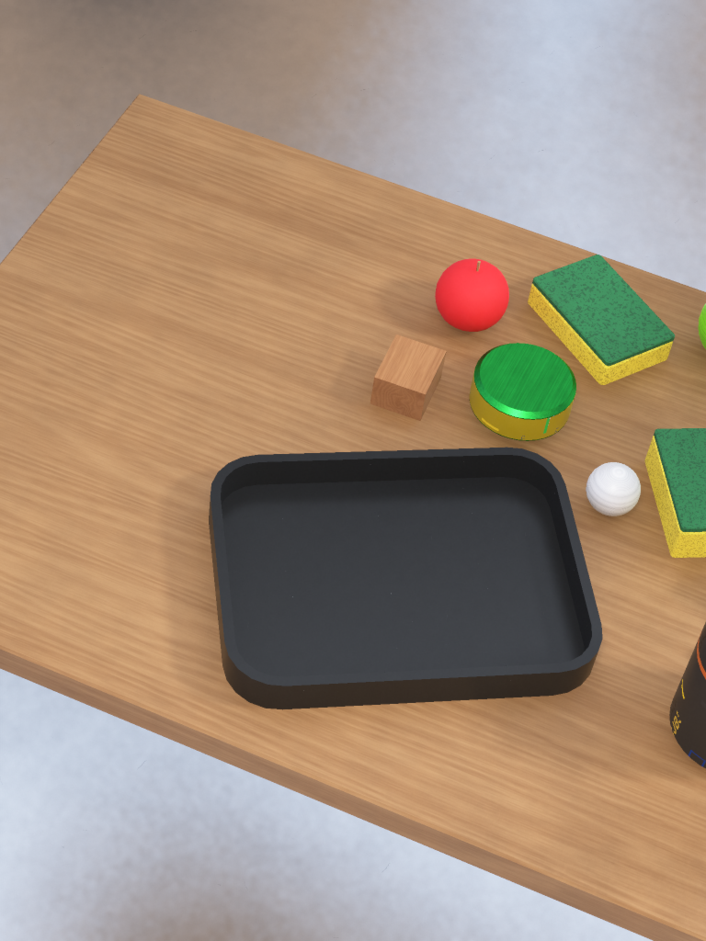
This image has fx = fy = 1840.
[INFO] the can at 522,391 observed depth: 1.5 metres.
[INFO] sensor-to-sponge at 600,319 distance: 1.6 metres.
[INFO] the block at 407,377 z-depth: 1.5 metres.
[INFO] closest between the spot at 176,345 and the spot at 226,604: The spot at 226,604.
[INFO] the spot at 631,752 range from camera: 1.3 metres.
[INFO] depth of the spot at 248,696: 1.3 metres.
